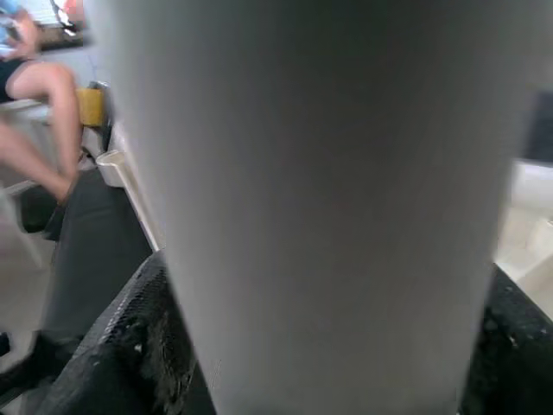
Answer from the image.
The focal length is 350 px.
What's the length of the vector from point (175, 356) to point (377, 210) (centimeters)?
4.9 cm.
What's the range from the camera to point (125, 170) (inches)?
14.2 in.
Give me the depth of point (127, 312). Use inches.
2.3 in.
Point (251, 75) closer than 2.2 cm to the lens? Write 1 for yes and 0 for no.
0
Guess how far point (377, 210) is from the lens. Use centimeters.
4.4 cm.
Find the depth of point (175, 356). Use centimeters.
6.8 cm.
